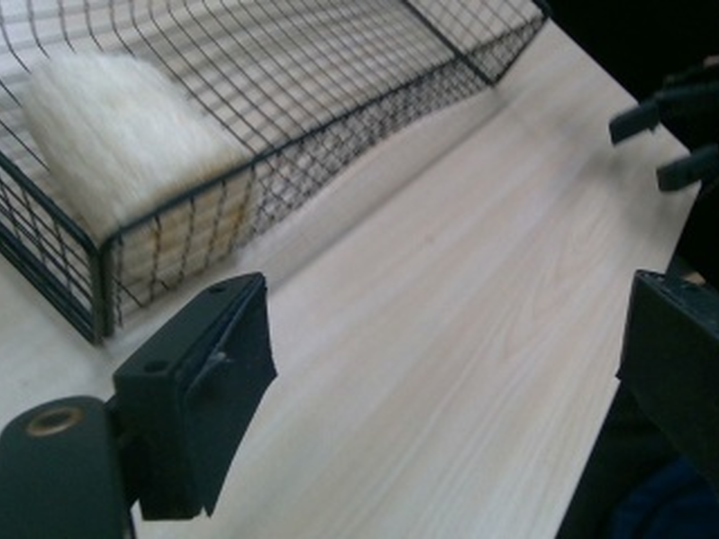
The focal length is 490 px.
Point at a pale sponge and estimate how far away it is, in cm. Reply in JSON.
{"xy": [131, 144], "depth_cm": 17.1}
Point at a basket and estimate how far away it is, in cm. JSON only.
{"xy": [317, 72], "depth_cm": 32.9}
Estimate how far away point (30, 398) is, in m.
0.173
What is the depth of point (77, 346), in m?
0.187
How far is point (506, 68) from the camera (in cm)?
43.7
